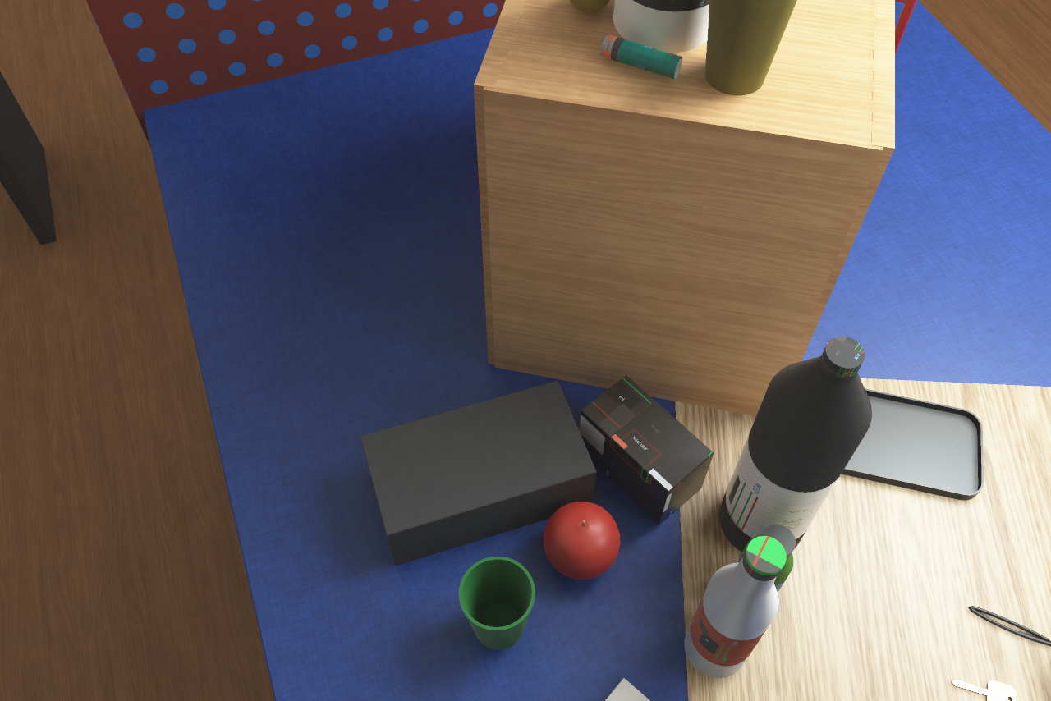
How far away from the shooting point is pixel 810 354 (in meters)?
1.109

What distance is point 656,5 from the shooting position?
0.751 metres

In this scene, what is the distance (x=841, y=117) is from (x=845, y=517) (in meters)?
0.444

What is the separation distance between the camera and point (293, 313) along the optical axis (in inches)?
44.88

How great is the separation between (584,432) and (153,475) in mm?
1197

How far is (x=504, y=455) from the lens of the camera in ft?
3.094

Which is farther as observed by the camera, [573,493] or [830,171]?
[573,493]

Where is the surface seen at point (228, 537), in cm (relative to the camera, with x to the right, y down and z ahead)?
(-56.6, 35.6, 180.1)

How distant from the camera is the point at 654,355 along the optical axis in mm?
1006

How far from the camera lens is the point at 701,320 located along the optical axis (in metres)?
0.940

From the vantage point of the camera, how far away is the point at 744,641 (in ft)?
2.638

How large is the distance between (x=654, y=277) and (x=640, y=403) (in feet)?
0.467

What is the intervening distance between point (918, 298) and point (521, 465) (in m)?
0.560

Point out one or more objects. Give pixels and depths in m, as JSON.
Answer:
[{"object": "tray", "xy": [920, 447], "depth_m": 1.034}, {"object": "cup", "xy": [497, 600], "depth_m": 0.929}]

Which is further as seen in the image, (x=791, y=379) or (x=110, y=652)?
(x=110, y=652)

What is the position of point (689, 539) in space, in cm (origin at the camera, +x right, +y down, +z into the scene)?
(16.9, 19.5, 97.5)

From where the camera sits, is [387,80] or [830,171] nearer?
[830,171]

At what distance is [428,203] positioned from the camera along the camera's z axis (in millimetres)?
1242
